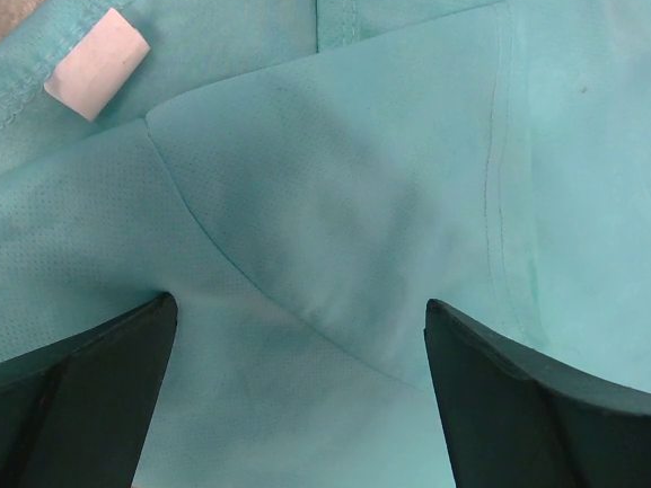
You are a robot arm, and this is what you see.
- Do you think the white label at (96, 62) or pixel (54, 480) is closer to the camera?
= pixel (54, 480)
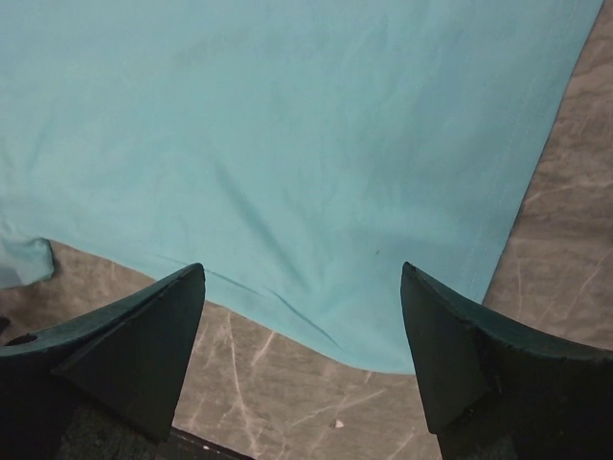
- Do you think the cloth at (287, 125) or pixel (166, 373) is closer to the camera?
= pixel (166, 373)
